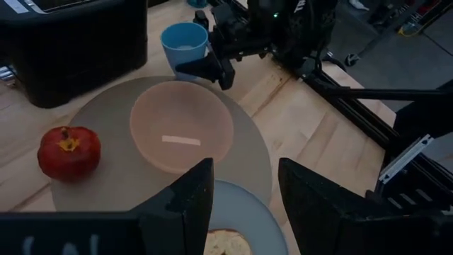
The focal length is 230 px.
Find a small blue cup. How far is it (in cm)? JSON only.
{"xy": [185, 35], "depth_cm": 45.1}
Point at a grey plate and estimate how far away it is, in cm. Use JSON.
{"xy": [241, 214], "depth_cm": 40.5}
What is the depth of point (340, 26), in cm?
290.7
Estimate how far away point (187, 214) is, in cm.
6.3
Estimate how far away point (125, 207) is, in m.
0.354
